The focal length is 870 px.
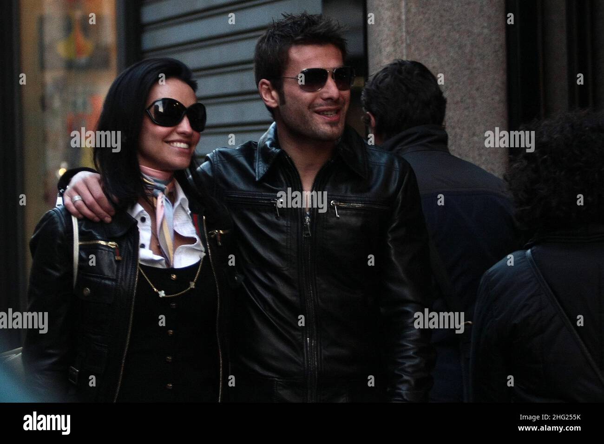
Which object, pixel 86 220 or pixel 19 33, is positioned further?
pixel 19 33

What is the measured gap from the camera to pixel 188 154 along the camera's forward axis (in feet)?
10.0

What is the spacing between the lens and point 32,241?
2865mm

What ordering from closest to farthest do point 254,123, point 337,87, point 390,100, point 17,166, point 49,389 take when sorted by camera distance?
1. point 49,389
2. point 337,87
3. point 390,100
4. point 254,123
5. point 17,166

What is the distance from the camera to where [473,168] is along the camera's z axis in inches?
157

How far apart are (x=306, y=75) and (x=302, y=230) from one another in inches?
24.0

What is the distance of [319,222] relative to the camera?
10.4 feet

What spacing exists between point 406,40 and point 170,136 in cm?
349

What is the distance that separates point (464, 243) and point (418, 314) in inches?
30.5

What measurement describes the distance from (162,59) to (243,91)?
4.95 metres

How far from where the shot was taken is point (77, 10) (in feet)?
31.7

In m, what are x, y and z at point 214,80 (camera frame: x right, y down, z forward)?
(-0.83, -1.35, 8.28)

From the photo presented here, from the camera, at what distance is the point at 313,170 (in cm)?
331

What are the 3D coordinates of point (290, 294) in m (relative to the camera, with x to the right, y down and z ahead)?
(-0.04, 0.26, 3.10)

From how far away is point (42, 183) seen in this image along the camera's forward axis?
1004 cm

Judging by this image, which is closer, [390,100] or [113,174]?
[113,174]

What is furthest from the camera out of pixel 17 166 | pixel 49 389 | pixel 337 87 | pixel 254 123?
pixel 17 166

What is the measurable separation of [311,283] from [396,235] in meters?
0.36

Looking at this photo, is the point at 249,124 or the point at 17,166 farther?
the point at 17,166

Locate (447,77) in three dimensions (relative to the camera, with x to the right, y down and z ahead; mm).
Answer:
(1056, -1046, 6312)

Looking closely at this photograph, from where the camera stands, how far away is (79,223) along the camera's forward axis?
2875 mm

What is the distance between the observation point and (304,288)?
3100 millimetres

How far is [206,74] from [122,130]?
5.51 metres
